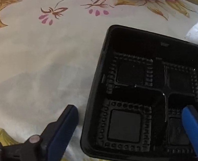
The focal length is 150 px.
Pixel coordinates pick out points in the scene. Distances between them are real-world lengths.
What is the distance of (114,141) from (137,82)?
0.06m

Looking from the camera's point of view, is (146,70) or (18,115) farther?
(146,70)

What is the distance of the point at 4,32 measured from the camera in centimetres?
16.2

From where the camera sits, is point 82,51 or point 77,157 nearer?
point 77,157

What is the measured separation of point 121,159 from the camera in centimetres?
8.3

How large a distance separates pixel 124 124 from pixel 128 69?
5.5 cm

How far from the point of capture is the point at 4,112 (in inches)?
4.60

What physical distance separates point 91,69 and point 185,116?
9.4cm

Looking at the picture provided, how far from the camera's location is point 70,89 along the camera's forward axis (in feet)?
0.45

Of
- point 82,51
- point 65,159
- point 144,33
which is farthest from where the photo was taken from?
point 82,51

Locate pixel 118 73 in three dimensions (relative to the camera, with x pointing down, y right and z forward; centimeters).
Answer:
(-0.6, 1.8, 14.4)

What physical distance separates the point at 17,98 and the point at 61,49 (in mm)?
67

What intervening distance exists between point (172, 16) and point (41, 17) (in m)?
0.20

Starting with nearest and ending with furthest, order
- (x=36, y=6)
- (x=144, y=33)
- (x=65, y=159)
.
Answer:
(x=65, y=159) < (x=144, y=33) < (x=36, y=6)

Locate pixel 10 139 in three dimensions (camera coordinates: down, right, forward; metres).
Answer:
(0.050, -0.076, 0.107)

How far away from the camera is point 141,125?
12.3 centimetres

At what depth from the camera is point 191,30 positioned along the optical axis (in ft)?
0.47

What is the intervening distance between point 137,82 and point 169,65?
0.145 feet

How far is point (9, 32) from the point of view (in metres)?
0.16

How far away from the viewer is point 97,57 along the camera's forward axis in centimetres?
15.6

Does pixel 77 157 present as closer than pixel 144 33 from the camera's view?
Yes

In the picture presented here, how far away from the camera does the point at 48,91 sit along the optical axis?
0.13 metres

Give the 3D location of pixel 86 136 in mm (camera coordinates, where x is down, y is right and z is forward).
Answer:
(33, -8, 89)
